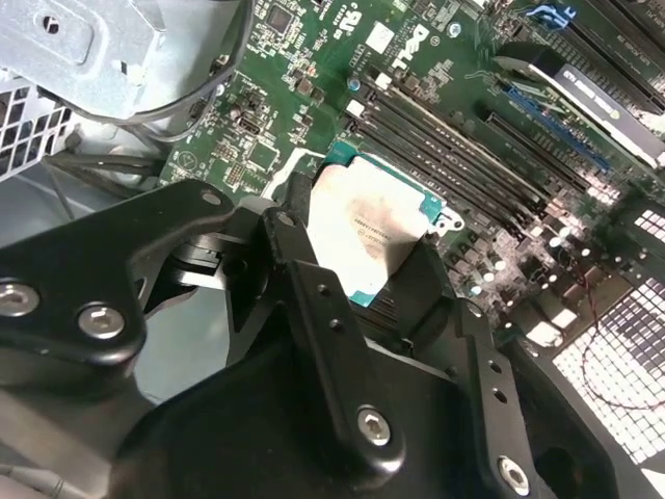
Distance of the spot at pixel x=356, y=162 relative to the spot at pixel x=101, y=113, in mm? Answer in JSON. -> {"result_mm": 116}
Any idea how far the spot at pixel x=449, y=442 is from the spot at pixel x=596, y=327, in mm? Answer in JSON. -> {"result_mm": 272}
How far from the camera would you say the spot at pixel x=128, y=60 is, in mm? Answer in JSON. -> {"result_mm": 163}
